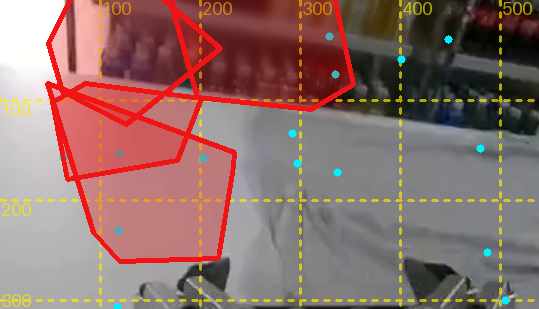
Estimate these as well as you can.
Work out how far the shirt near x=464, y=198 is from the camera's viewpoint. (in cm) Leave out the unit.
40.0
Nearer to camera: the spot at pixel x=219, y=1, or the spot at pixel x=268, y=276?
spot at pixel x=268, y=276
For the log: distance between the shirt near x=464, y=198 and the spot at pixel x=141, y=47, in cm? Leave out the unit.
106.1
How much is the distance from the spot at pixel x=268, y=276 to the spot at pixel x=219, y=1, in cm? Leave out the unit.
103.6
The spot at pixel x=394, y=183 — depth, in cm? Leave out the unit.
40.1
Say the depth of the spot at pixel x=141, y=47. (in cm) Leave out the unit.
124.7
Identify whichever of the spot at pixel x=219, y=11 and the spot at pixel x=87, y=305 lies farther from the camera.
spot at pixel x=219, y=11
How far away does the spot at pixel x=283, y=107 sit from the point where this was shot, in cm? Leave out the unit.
50.4
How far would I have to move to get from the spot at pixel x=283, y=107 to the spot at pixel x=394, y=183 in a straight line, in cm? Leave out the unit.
16.5
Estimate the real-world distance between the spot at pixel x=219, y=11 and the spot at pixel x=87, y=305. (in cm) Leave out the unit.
102.2
